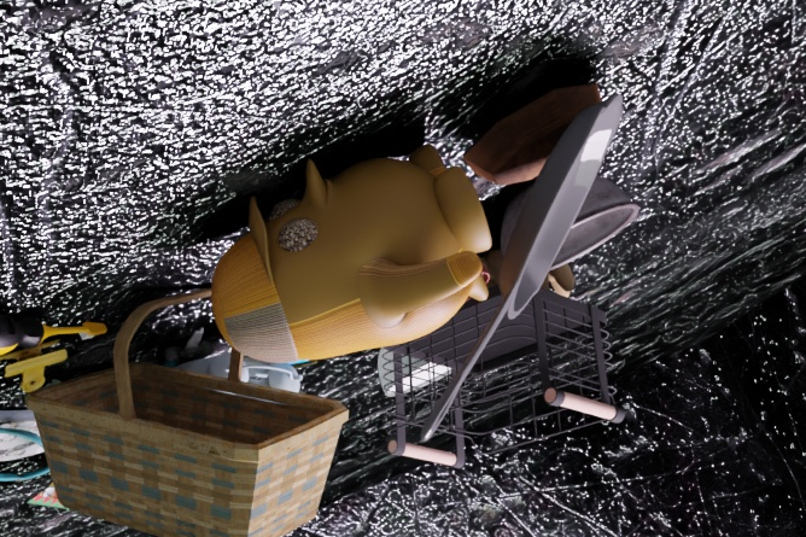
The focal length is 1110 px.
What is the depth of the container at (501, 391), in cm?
120.3
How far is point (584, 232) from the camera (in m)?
1.079
